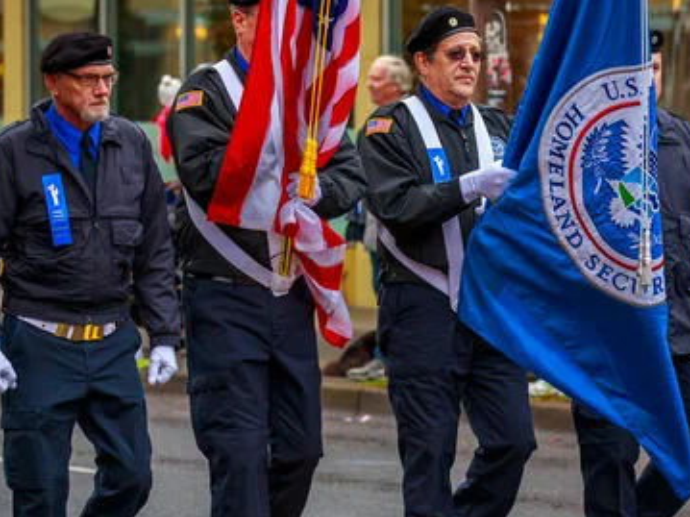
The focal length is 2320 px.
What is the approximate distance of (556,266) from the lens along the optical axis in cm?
774

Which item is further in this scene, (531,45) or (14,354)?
(531,45)

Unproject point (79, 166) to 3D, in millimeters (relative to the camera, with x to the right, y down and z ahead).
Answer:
(-824, -287, 7246)

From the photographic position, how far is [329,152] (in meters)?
7.74

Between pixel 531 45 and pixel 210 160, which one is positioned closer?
pixel 210 160

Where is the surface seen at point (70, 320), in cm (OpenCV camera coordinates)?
(-84, 19, 717)

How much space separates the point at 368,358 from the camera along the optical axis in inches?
599

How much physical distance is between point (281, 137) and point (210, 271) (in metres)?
0.51

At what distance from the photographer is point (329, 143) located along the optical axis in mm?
7722

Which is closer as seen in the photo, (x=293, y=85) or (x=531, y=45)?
(x=293, y=85)

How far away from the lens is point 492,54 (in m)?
14.6

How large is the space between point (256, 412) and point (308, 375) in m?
0.23

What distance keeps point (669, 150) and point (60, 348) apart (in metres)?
2.25

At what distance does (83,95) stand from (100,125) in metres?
0.16

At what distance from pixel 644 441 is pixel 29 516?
6.54 feet

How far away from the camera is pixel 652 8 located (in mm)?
18029

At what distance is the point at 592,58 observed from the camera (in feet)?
25.0

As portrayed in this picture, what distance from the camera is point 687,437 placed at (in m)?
7.53

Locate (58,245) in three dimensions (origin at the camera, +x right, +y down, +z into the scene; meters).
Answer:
(-0.88, -0.04, 7.15)

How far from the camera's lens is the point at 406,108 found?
8.01 m

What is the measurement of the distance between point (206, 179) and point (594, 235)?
129 cm
